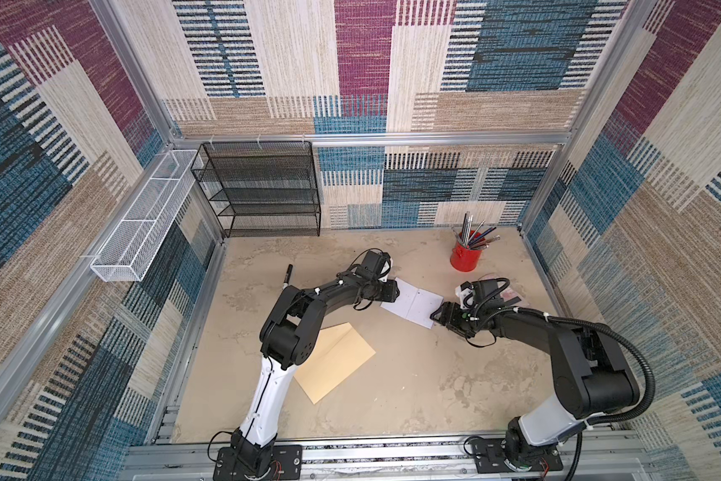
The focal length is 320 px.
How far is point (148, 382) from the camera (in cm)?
84.7
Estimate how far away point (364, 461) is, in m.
0.762
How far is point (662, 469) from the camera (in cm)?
72.5
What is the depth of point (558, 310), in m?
1.055
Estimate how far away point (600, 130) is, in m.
0.865
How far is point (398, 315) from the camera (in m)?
0.995
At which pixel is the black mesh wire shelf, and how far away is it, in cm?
(252, 185), 110.9 cm
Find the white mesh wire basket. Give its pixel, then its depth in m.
(129, 252), 0.716 m
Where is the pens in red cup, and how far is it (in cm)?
(473, 237), 106.9 cm
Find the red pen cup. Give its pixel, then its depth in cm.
(463, 258), 106.6 cm
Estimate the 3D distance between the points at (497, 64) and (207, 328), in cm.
109.5
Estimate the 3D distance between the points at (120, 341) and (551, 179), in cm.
133.8
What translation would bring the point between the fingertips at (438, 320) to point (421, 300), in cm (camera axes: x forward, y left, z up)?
7.3, 3.8, 5.0
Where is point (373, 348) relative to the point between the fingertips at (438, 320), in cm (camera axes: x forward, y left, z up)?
-3.9, 19.6, -7.5
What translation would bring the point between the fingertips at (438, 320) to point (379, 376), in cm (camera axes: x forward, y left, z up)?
-8.0, 18.2, -13.9
